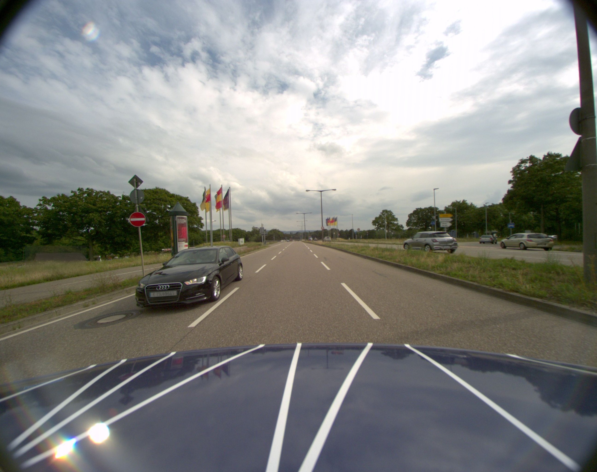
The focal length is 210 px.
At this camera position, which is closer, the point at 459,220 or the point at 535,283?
the point at 535,283

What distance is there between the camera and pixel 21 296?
25.8 ft

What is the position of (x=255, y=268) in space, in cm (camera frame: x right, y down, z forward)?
(-253, 173, 1193)

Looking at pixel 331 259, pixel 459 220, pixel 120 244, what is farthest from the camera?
pixel 459 220

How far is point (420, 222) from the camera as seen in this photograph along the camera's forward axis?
215 ft

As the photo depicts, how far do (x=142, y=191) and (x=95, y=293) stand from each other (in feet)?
130

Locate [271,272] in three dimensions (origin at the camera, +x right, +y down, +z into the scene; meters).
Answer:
(-1.38, 1.68, 10.36)

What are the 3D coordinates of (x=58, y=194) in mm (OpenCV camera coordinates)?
(-38708, -7023, 33695)

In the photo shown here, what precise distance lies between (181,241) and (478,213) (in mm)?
64403

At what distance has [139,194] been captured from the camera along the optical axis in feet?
126

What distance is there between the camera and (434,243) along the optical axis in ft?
42.6

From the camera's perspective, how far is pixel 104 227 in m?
33.8

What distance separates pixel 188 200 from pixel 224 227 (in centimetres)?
2694

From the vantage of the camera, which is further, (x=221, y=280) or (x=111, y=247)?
(x=111, y=247)

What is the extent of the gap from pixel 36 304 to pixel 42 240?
140 feet

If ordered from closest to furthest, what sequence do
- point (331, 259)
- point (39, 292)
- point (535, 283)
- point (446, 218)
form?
1. point (535, 283)
2. point (39, 292)
3. point (331, 259)
4. point (446, 218)

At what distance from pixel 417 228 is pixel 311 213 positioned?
1352 inches

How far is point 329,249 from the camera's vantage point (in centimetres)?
2616

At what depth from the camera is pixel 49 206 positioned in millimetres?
30896

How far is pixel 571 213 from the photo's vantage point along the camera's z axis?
3100cm

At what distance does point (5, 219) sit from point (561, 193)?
70.5 m

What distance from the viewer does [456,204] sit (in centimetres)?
6448

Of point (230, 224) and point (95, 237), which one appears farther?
point (230, 224)
